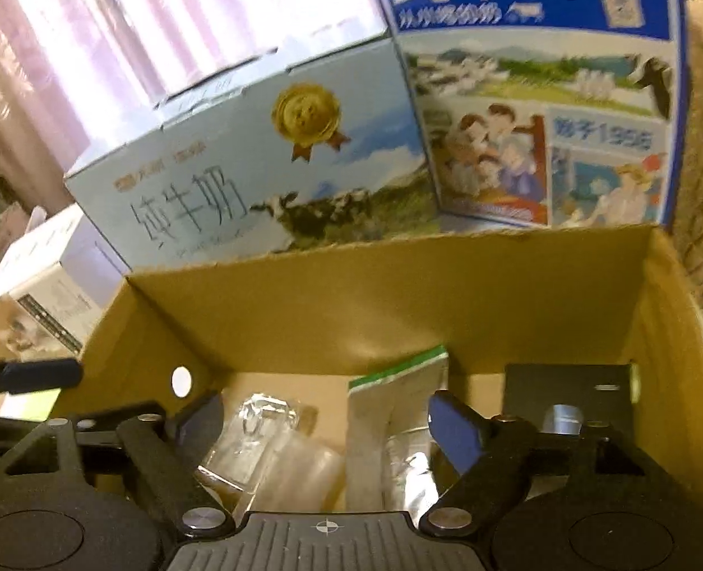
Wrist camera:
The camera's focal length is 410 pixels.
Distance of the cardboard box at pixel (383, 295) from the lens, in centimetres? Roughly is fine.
Around 23 centimetres.
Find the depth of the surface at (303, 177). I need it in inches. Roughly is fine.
Around 12 inches.
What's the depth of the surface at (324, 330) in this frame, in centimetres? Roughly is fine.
Around 27 centimetres.
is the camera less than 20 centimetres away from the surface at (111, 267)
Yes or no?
No.
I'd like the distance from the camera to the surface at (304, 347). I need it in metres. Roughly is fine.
Around 0.29 metres.
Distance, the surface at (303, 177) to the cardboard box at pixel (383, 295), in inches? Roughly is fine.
Around 5 inches.
